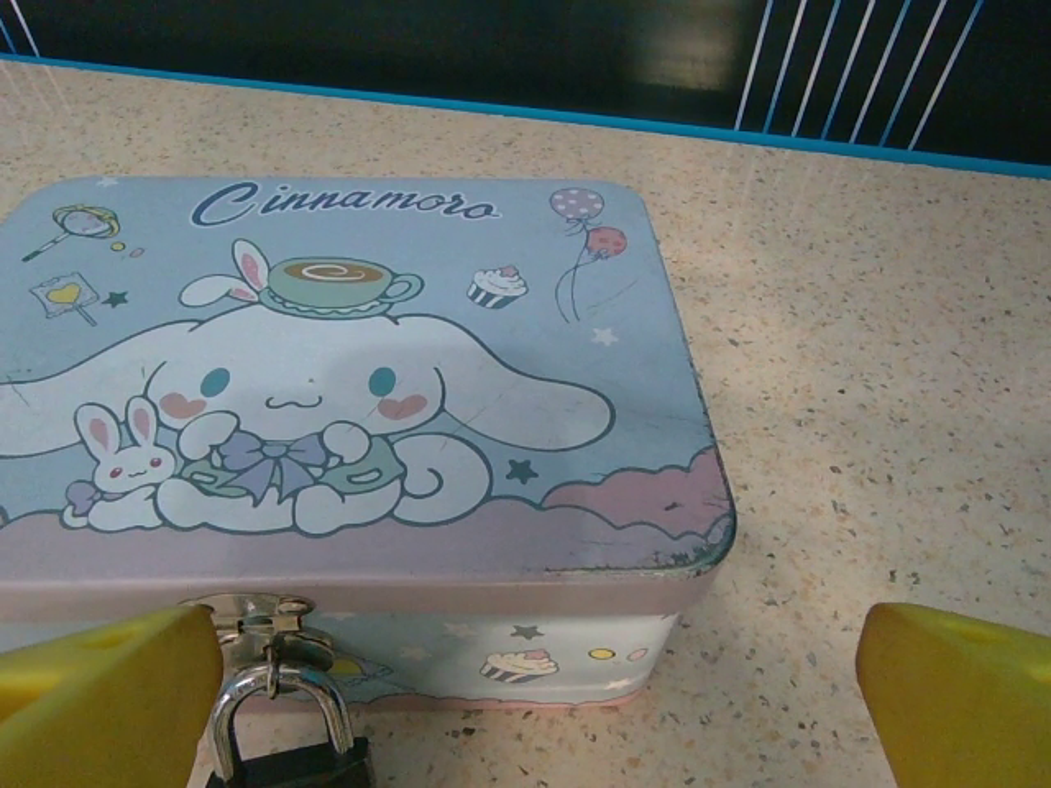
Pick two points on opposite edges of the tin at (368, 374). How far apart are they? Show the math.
Actual size ≈ 13.9 cm
Opposite edges: (368, 179), (368, 701)
Size in the image = 701 - 179 = 522 px
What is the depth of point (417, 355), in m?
0.14
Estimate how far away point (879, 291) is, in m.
0.29
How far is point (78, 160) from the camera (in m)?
0.34
